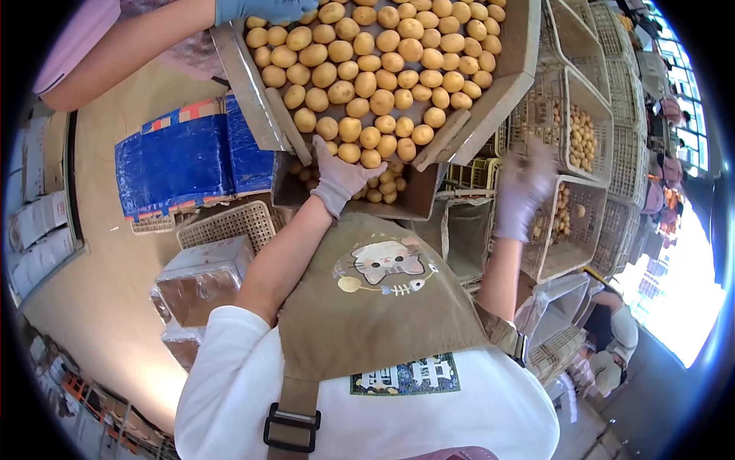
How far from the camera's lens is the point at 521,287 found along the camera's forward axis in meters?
0.751

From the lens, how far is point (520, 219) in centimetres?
32.3

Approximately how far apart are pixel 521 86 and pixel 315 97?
40.3cm

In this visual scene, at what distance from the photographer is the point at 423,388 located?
170 millimetres

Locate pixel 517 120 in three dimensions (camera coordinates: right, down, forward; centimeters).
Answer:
(57.5, -42.5, 71.0)

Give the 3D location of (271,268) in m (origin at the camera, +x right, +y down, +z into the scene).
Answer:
(-0.139, 0.055, 0.316)

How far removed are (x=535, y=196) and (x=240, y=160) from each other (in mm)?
859

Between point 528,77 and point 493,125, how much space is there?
146 millimetres

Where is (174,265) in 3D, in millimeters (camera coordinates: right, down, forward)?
(-765, 140, 694)

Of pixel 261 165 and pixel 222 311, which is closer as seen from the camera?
pixel 222 311

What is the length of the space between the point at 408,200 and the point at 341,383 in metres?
0.616

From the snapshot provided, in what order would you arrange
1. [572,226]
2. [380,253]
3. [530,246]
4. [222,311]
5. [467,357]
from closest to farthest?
[467,357] → [222,311] → [380,253] → [530,246] → [572,226]

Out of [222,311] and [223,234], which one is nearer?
[222,311]

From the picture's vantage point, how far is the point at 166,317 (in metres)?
0.988

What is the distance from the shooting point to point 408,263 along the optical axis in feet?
0.979

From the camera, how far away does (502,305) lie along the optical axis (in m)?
0.343

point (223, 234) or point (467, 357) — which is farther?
point (223, 234)

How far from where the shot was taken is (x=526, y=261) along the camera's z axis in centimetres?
66.7

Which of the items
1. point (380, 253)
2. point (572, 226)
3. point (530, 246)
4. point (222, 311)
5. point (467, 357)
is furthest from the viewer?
point (572, 226)

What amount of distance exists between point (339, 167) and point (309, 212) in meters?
0.104

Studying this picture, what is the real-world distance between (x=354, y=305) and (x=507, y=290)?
270 mm

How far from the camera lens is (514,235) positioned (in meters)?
0.334

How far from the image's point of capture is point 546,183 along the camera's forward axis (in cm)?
29.3
